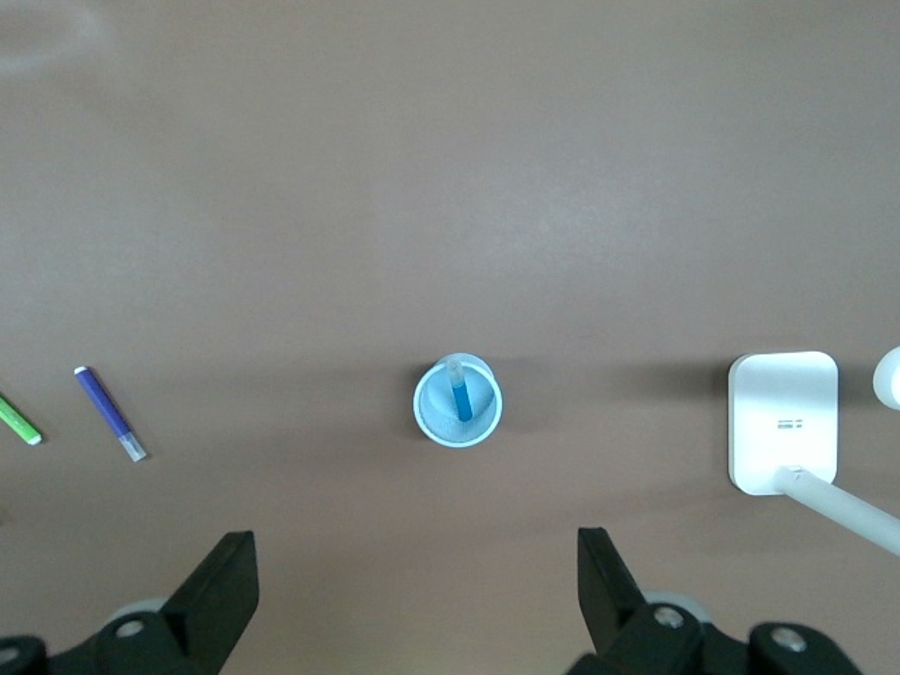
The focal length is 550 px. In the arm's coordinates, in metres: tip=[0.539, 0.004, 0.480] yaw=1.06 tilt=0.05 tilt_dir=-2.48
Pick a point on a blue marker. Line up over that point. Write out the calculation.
Blue marker: at (454, 369)
Where the gripper would land: (457, 361)
Offset right in the image ≈ -0.004 m
Offset up in the image ≈ -0.008 m
Image right, in the arm's axes = (cos(yaw), sin(yaw)) = (cos(1.06), sin(1.06)) = (0.489, 0.872)
Image up, in the arm's axes = (-sin(yaw), cos(yaw)) = (-0.872, 0.489)
Move = offset right · image right + offset up · image up = -0.004 · (0.489, 0.872) + (-0.008) · (-0.872, 0.489) = (0.005, -0.007) m
New position = tip + move = (0.539, 0.004) + (0.005, -0.007) = (0.544, -0.003) m
Length of the move = √(0.005² + (-0.007)²) = 0.009 m
Already lined up (within 0.02 m)? 0.009 < 0.02, so yes
